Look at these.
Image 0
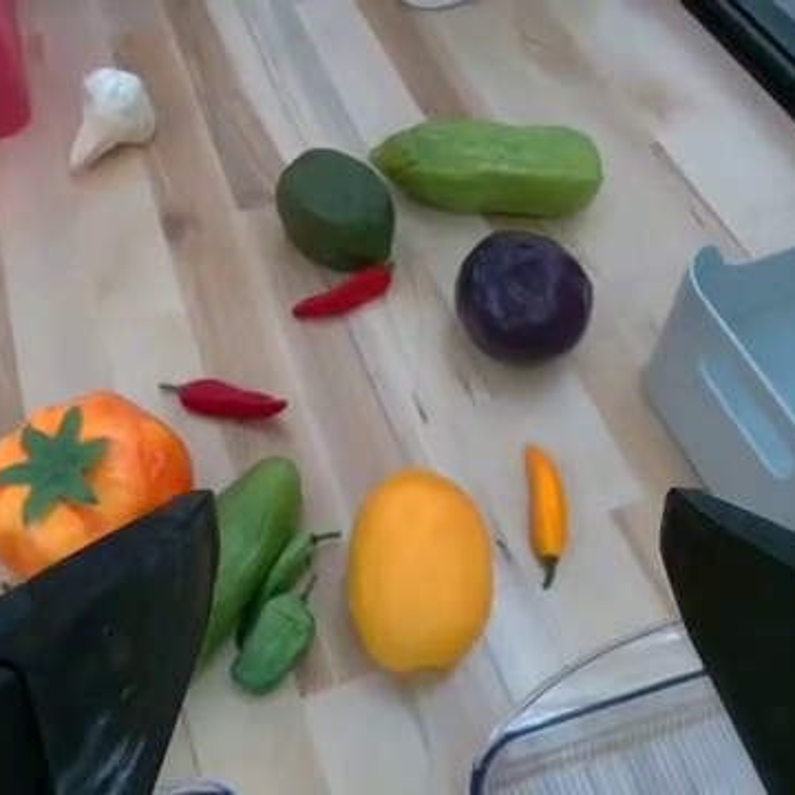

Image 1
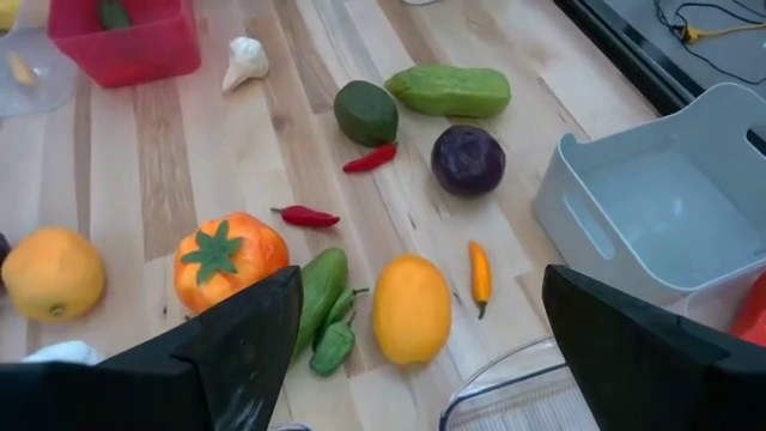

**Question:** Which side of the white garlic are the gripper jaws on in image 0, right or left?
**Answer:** right

